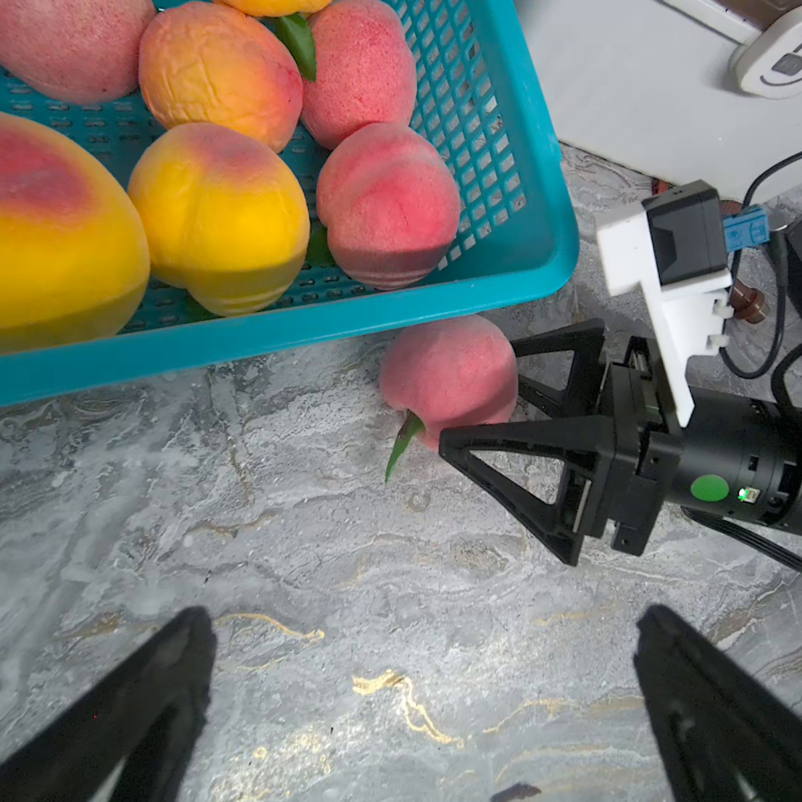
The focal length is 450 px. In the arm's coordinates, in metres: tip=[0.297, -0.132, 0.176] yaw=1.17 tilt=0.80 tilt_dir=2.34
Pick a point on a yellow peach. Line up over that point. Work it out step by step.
Yellow peach: at (218, 198)
Spot straight below the gripper: (313, 555)
Gap right in the picture ≈ -0.059 m
Gap up in the picture ≈ 0.140 m
Picture right, in the arm's axes = (cos(yaw), sin(yaw)) = (cos(1.17), sin(1.17)) = (0.390, 0.921)
Picture up, in the arm's axes = (-sin(yaw), cos(yaw)) = (-0.921, 0.390)
Move = gap right × picture right + gap up × picture up = -0.059 × (0.390, 0.921) + 0.140 × (-0.921, 0.390) = (-0.152, 0.000) m
Target = tip + move = (0.297, -0.132) + (-0.152, 0.000) = (0.145, -0.132) m
Length of the move = √((-0.152)² + 0.000²) = 0.152 m
Lined up already (within 0.02 m)? 0.152 ≥ 0.02, so no
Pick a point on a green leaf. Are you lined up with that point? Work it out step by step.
Green leaf: at (294, 35)
Spot straight below the gripper: (313, 555)
Gap right in the picture ≈ -0.035 m
Gap up in the picture ≈ 0.244 m
Picture right, in the arm's axes = (cos(yaw), sin(yaw)) = (cos(1.17), sin(1.17)) = (0.390, 0.921)
Picture up, in the arm's axes = (-sin(yaw), cos(yaw)) = (-0.921, 0.390)
Move = gap right × picture right + gap up × picture up = -0.035 × (0.390, 0.921) + 0.244 × (-0.921, 0.390) = (-0.238, 0.063) m
Target = tip + move = (0.297, -0.132) + (-0.238, 0.063) = (0.059, -0.069) m
Length of the move = √((-0.238)² + 0.063²) = 0.246 m
Lined up (within 0.02 m)? 0.246 ≥ 0.02, so no
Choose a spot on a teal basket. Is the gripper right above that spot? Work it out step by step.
Teal basket: at (490, 126)
Spot straight below the gripper: (313, 555)
Gap right in the picture ≈ 0.067 m
Gap up in the picture ≈ 0.210 m
Picture right, in the arm's axes = (cos(yaw), sin(yaw)) = (cos(1.17), sin(1.17)) = (0.390, 0.921)
Picture up, in the arm's axes = (-sin(yaw), cos(yaw)) = (-0.921, 0.390)
Move = gap right × picture right + gap up × picture up = 0.067 × (0.390, 0.921) + 0.210 × (-0.921, 0.390) = (-0.167, 0.144) m
Target = tip + move = (0.297, -0.132) + (-0.167, 0.144) = (0.130, 0.012) m
Length of the move = √((-0.167)² + 0.144²) = 0.221 m
Lined up (within 0.02 m)? 0.221 ≥ 0.02, so no
